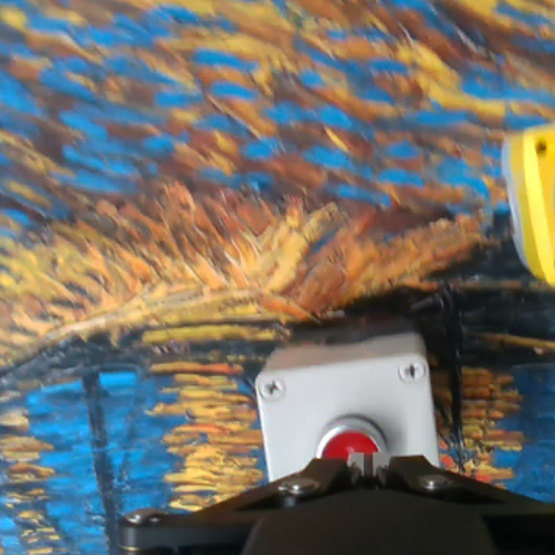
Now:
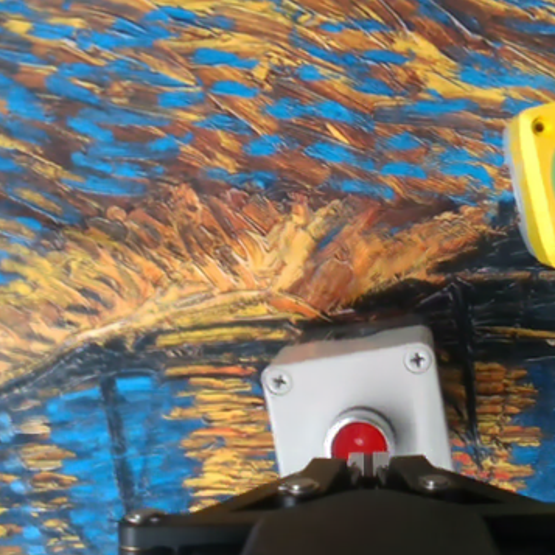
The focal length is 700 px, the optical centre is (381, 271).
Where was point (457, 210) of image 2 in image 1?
[452, 218]
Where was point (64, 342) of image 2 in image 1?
[47, 335]
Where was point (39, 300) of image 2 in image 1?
[23, 292]
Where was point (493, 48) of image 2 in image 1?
[497, 63]
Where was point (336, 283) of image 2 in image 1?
[328, 286]
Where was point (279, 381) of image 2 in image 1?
[272, 387]
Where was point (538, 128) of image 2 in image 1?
[541, 148]
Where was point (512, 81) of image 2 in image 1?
[513, 95]
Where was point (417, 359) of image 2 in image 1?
[411, 370]
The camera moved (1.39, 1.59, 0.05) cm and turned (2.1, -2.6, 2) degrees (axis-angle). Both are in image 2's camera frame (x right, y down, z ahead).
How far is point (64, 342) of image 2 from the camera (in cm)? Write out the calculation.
Same point in image 1: (47, 335)
Lens distortion: small
Without the rotation = (47, 335) rotated by (-2.1, 2.6, -2) degrees = (87, 370)
Disparity in y = 370 - 342 = 28 px
Pixels from centre = 370 - 271 = 99 px
Depth = (focal length · move down - pixels from centre · move ahead) / disparity = (700 · 1.59 - 99 · 0.05) / 28 = (1113 - 4.95) / 28 = 1108.05 / 28 = 39.6 cm
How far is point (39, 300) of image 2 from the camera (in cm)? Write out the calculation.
Same point in image 1: (23, 292)
Lens distortion: small
Without the rotation = (23, 292) rotated by (-2.1, 2.6, -2) degrees = (63, 329)
Disparity in y = 329 - 300 = 29 px
Pixels from centre = 329 - 271 = 58 px
Depth = (focal length · move down - pixels from centre · move ahead) / disparity = (700 · 1.59 - 58 · 0.05) / 29 = (1113 - 2.9) / 29 = 1110.1 / 29 = 38.3 cm
